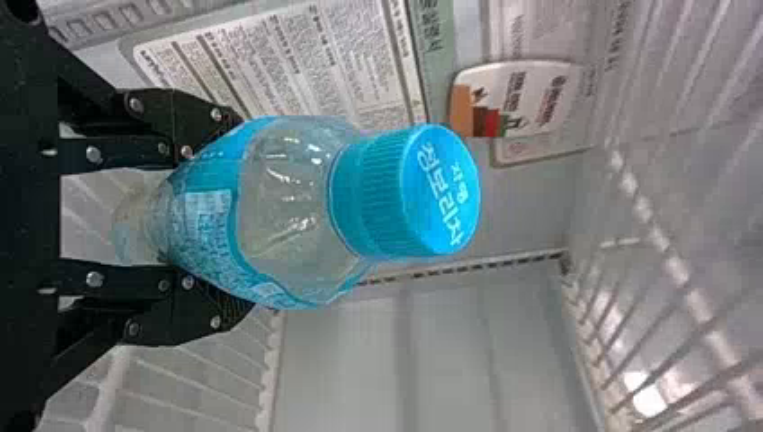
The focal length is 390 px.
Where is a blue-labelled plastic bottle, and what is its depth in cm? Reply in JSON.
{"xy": [303, 200], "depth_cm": 10.3}
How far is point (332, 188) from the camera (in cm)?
9.9
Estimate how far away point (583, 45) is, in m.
0.197
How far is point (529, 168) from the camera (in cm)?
26.5
